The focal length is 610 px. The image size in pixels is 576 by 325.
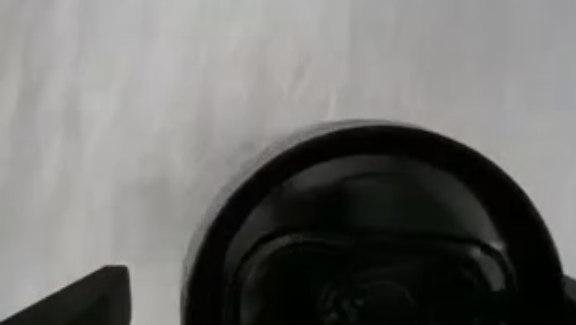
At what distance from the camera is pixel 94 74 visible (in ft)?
0.75

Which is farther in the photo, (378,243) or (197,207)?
(197,207)

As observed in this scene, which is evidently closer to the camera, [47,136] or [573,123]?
[47,136]

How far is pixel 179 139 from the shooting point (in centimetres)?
23.4

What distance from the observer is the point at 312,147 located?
0.295 feet

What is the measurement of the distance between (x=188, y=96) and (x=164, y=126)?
15 millimetres

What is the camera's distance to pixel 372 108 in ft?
0.80

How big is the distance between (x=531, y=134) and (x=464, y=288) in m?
0.18

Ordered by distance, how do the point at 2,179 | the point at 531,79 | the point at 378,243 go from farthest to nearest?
the point at 531,79 > the point at 2,179 > the point at 378,243

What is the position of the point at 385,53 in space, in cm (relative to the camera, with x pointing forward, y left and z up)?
(24.3, -3.8, 4.3)

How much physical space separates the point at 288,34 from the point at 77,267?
0.12m

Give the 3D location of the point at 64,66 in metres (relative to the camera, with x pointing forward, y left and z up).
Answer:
(0.229, 0.085, 0.036)

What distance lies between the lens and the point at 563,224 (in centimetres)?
25.2

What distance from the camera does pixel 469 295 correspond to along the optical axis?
0.09m

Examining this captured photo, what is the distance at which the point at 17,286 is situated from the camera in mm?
226

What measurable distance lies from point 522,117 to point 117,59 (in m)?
0.16

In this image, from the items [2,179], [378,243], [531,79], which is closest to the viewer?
[378,243]

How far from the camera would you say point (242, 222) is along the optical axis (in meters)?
0.09

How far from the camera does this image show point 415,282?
90mm

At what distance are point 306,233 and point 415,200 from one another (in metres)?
0.02

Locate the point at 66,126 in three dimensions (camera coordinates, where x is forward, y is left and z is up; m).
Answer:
(0.229, 0.085, 0.014)

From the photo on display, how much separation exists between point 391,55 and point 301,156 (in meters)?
0.16
